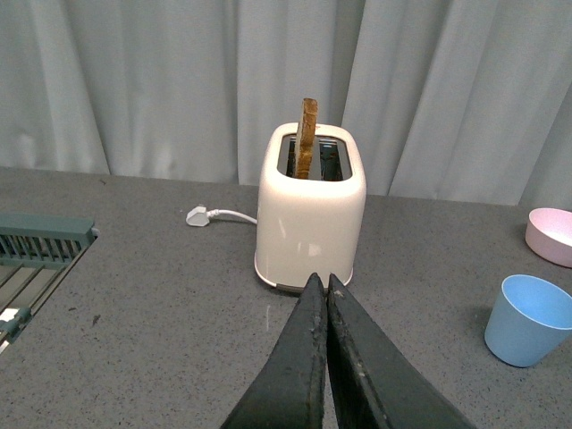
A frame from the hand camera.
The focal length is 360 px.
What's the distance from my viewpoint to the spot at pixel (305,113)?
Around 0.390 m

camera to the spot at pixel (379,279) distance pls
Around 0.516 m

Would the spot at pixel (543,416) be farther from the viewpoint than the spot at pixel (359,59)?
Nope

Ranking the spot at pixel (173,258) and the spot at pixel (97,137) by distance from the camera, which comes out farther?
The spot at pixel (97,137)

